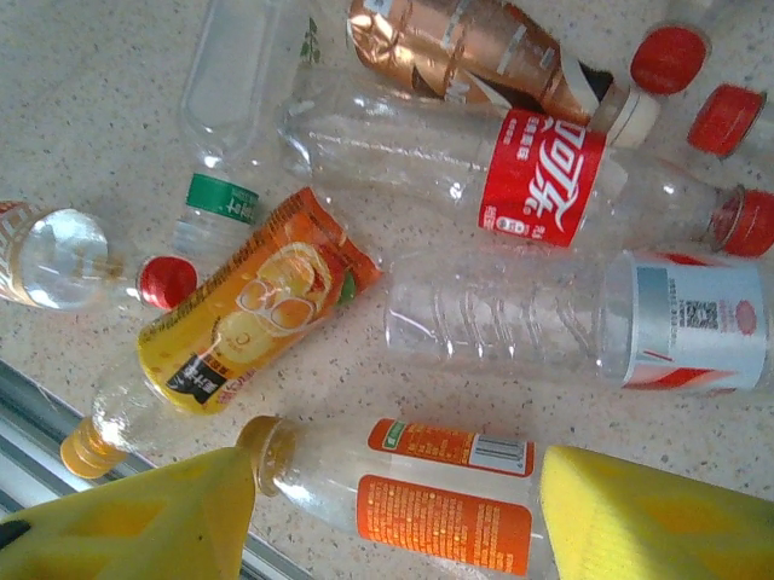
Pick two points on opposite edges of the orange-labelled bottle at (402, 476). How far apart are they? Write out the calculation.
Real span ~ 5.4 cm
Opposite edges: (391, 544), (412, 423)
Apparent span = sqrt((412 - 391)**2 + (544 - 423)**2) = 123 px
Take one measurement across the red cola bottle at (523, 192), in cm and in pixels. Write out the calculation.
Real span ~ 5.6 cm
Opposite edges: (513, 235), (543, 115)
Apparent span = sqrt((543 - 513)**2 + (235 - 115)**2) = 124 px
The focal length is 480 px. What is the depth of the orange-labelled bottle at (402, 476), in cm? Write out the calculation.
Depth = focal length * real span / apparent span = 480 * 5.4 / 123 = 21.1 cm
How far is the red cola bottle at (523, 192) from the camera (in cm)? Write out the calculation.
Depth = focal length * real span / apparent span = 480 * 5.6 / 124 = 21.7 cm
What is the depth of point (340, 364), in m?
0.279
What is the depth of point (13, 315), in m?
0.330
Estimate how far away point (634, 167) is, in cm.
20.9
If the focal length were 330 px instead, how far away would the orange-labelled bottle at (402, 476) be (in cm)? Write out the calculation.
Depth = focal length * real span / apparent span = 330 * 5.4 / 123 = 14.5 cm
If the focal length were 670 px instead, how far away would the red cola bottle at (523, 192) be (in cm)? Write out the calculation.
Depth = focal length * real span / apparent span = 670 * 5.6 / 124 = 30.3 cm
